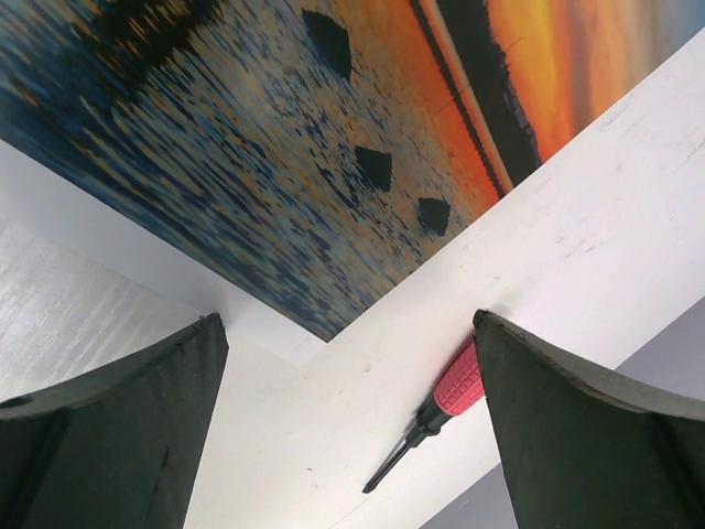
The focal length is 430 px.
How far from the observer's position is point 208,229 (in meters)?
0.131

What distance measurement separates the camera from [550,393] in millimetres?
93

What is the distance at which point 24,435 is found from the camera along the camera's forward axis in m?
0.059

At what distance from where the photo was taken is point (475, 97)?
0.141 metres

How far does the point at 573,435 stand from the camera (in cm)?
8.3

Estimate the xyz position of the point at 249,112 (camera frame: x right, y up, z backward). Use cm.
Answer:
(-2.6, 4.0, -11.5)

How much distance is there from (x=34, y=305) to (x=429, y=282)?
0.145 metres

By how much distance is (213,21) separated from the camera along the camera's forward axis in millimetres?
99

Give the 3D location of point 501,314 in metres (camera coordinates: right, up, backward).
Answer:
(0.085, -0.029, -0.240)

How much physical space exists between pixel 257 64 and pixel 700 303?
0.424 meters

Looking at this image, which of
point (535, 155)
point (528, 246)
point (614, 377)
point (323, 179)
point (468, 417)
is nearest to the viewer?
point (614, 377)

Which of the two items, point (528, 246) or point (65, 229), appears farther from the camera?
point (528, 246)

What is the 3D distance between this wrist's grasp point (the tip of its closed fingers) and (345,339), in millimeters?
48

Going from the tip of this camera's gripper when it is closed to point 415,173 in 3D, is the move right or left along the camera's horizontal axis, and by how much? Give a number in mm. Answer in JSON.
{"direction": "right", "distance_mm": 24}

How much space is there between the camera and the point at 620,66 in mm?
161

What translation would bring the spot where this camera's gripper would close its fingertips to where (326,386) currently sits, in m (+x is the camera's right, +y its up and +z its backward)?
(-0.010, -0.042, -0.061)

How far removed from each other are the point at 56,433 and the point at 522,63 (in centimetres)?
15.5

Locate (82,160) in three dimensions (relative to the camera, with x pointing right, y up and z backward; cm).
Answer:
(-6.6, 2.5, -10.6)

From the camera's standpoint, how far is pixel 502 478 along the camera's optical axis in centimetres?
41.6

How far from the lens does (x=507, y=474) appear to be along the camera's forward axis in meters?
0.120

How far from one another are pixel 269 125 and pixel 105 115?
0.129 ft

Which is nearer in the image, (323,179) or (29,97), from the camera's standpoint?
(29,97)

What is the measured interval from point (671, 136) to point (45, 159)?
253 mm

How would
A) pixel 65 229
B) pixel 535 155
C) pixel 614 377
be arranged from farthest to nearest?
1. pixel 535 155
2. pixel 65 229
3. pixel 614 377

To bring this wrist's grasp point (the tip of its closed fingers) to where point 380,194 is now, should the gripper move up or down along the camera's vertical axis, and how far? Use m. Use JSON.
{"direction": "up", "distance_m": 0.041}

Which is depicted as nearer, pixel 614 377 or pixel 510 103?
pixel 614 377

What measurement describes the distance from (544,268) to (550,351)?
5.44 inches
